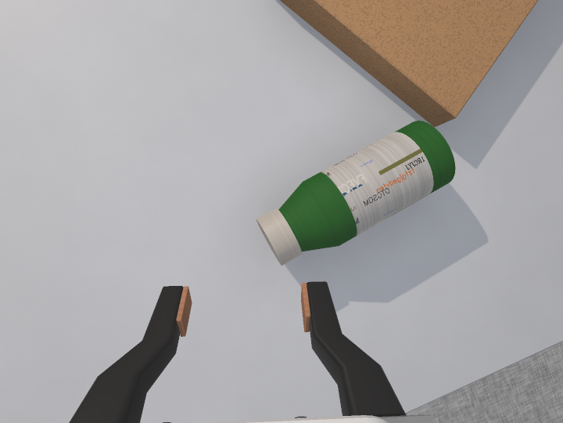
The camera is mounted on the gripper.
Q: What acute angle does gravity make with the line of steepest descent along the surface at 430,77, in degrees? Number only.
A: 90
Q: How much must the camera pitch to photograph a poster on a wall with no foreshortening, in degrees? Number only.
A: 82
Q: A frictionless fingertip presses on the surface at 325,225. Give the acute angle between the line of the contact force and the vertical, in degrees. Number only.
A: 24
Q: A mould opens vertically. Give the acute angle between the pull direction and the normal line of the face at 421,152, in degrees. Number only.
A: 13
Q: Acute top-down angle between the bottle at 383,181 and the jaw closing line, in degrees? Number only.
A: 27
